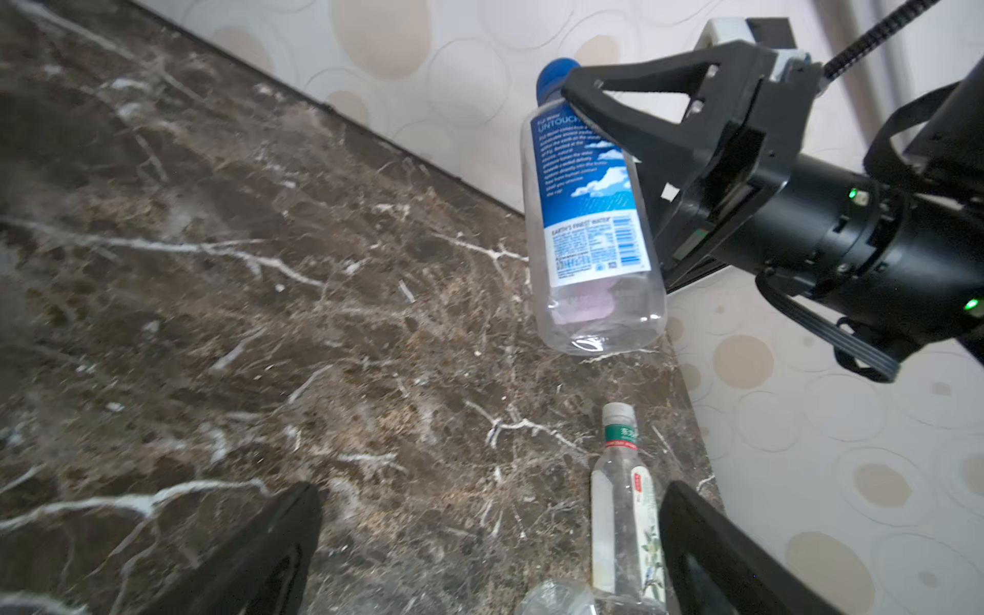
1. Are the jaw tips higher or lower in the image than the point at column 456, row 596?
Higher.
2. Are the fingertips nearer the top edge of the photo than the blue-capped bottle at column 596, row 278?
No.
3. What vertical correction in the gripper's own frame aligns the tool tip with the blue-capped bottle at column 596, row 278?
3.3 centimetres up.
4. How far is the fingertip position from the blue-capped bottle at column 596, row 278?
9.3 centimetres.
